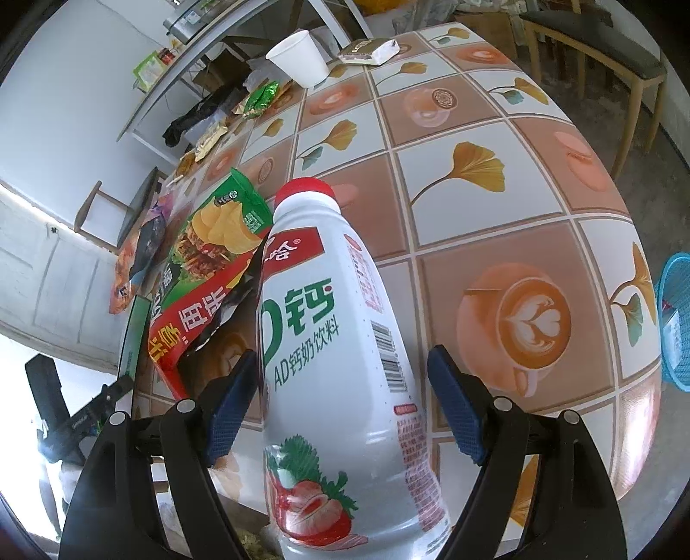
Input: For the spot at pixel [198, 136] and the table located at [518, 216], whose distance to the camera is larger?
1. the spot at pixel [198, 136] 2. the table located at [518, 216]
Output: 1.
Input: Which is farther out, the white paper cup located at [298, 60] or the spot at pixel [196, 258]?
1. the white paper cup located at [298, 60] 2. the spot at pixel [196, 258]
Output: 1.
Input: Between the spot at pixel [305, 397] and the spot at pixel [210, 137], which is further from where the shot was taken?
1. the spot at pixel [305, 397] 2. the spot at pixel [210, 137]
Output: 2.
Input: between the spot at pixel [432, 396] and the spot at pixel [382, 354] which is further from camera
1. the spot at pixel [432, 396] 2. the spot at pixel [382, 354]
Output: 1.
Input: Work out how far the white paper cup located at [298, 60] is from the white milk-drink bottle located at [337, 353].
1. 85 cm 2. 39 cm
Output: 2.
